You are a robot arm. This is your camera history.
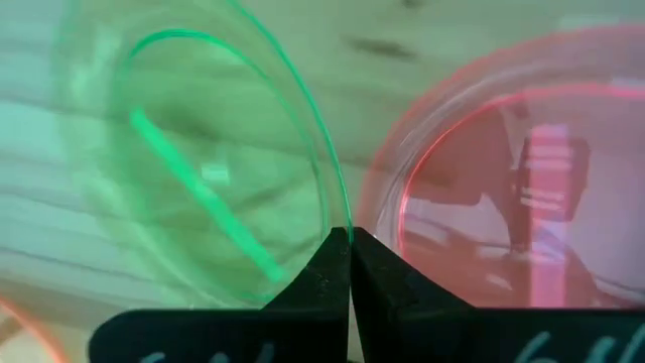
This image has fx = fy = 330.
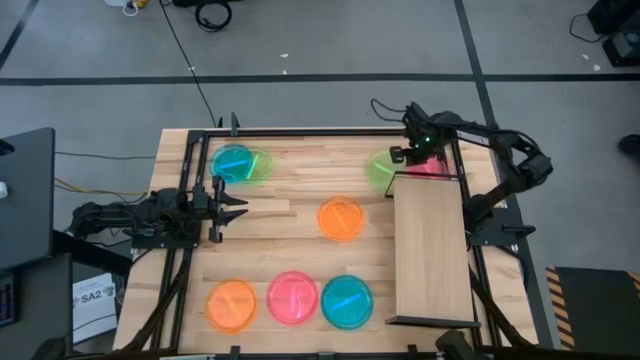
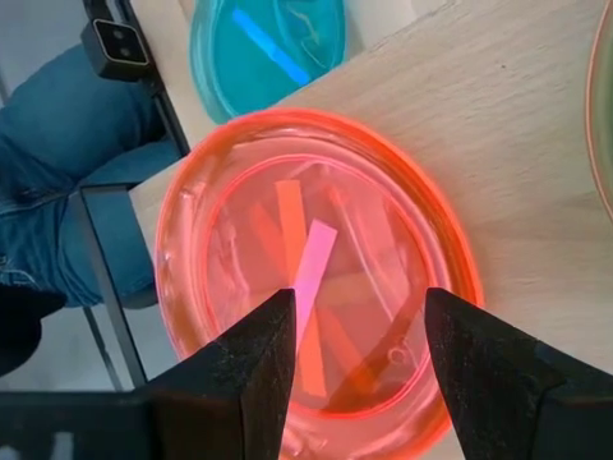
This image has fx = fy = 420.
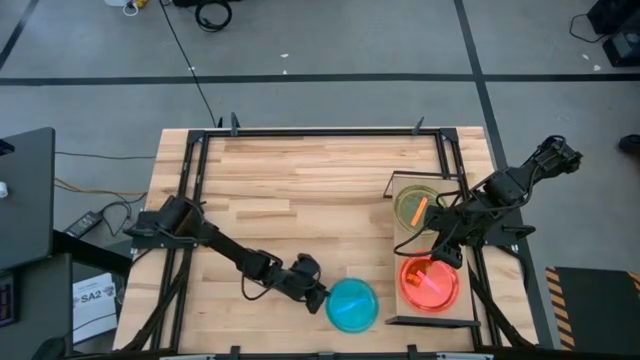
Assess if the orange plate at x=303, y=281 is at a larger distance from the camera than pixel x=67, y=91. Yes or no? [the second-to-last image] no
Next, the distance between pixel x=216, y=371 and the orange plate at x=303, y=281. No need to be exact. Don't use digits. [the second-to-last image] one hundred eighteen millimetres
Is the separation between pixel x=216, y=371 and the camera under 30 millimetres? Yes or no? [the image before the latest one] no
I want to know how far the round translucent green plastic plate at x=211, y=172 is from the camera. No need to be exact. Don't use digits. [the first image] one hundred seventy-three millimetres
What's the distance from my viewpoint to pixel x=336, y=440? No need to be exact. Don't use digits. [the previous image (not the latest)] one hundred sixty-nine millimetres
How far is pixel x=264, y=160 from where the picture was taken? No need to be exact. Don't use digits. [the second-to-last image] one hundred eighty-three millimetres
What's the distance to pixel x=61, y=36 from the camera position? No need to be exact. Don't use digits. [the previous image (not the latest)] one thousand seven hundred ten millimetres
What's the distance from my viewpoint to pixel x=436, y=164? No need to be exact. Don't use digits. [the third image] one hundred forty-eight millimetres
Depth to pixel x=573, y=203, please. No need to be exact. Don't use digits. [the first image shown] one hundred forty-four millimetres
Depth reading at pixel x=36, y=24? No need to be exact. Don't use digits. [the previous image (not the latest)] one thousand seven hundred ninety-three millimetres
